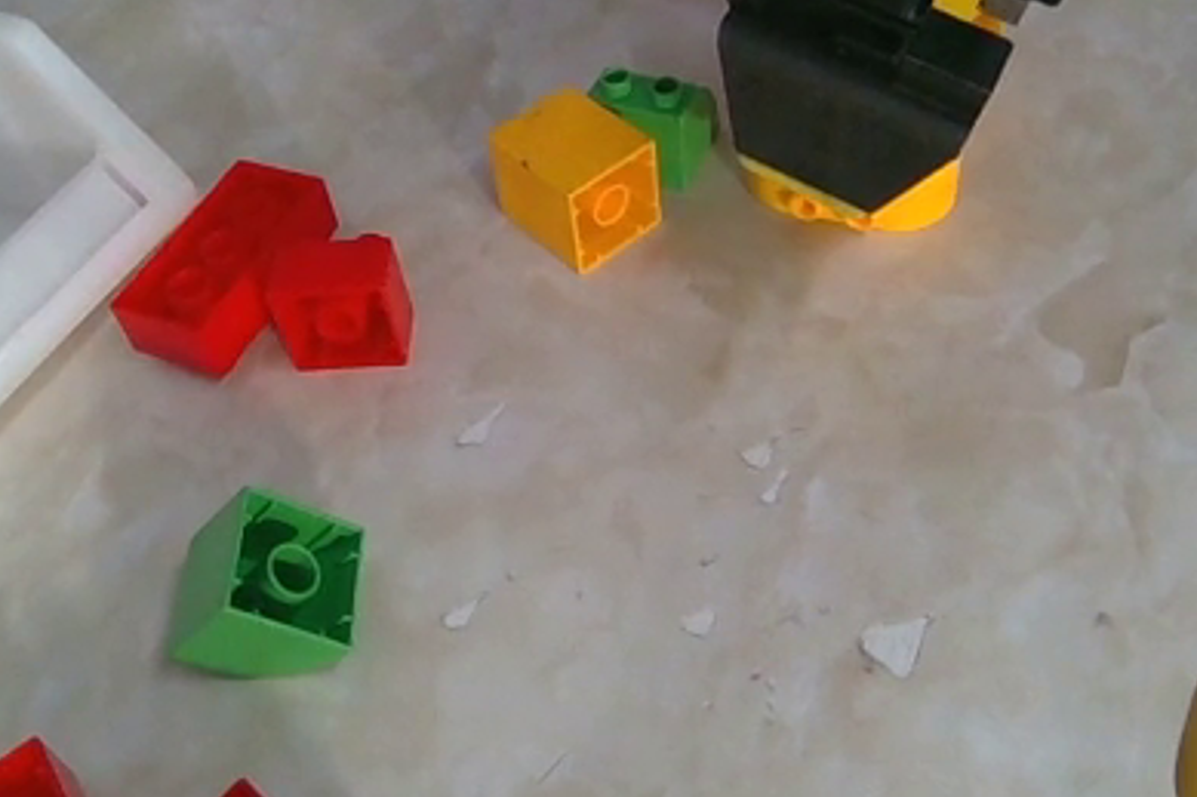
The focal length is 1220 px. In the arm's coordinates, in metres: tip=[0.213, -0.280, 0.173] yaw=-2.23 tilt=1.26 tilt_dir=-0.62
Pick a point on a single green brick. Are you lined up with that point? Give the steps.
Single green brick: at (272, 586)
Going straight down, the gripper lands: below the image
Error right in the image ≈ -0.081 m
Error up in the image ≈ 0.100 m
Image right, in the arm's axes = (cos(yaw), sin(yaw)) = (cos(-2.23), sin(-2.23)) = (-0.612, -0.790)
Image up, in the arm's axes = (-sin(yaw), cos(yaw)) = (0.790, -0.612)
Move = error right × image right + error up × image up = -0.081 × (-0.612, -0.790) + 0.100 × (0.790, -0.612) = (0.129, 0.003) m
Target = tip + move = (0.213, -0.280) + (0.129, 0.003) = (0.342, -0.277) m
Length of the move = √(0.129² + 0.003²) = 0.129 m
Lined up (within 0.02 m)? 0.129 ≥ 0.02, so no
